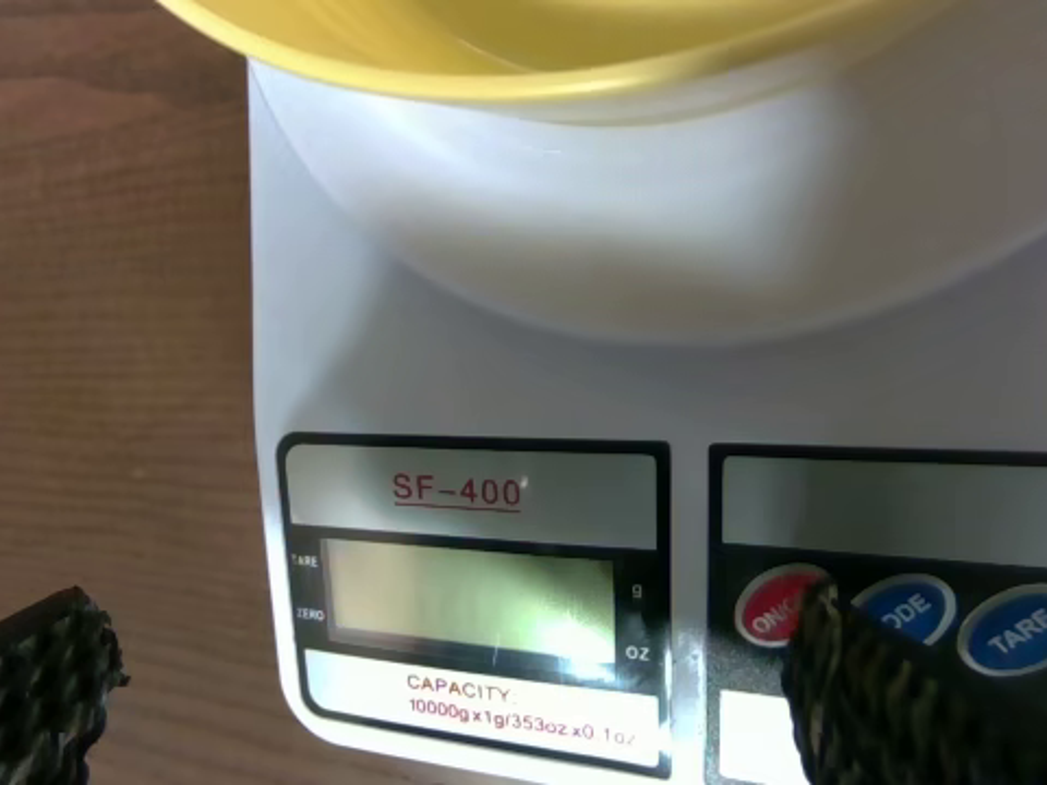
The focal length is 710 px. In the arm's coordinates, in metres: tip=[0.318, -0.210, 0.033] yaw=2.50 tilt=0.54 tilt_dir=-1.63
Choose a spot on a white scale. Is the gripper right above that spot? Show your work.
White scale: at (524, 472)
Spot straight below the gripper: (494, 594)
Gap right in the picture ≈ 0.005 m
Gap up in the picture ≈ 0.021 m
Picture right, in the arm's axes = (cos(yaw), sin(yaw)) = (cos(2.50), sin(2.50)) = (-0.801, 0.598)
Picture up, in the arm's axes = (-sin(yaw), cos(yaw)) = (-0.598, -0.801)
Move = gap right × picture right + gap up × picture up = 0.005 × (-0.801, 0.598) + 0.021 × (-0.598, -0.801) = (-0.017, -0.014) m
Goal = tip + move = (0.318, -0.210) + (-0.017, -0.014) = (0.301, -0.224) m
Length of the move = √((-0.017)² + (-0.014)²) = 0.022 m
Lined up (within 0.02 m)? 0.022 ≥ 0.02, so no
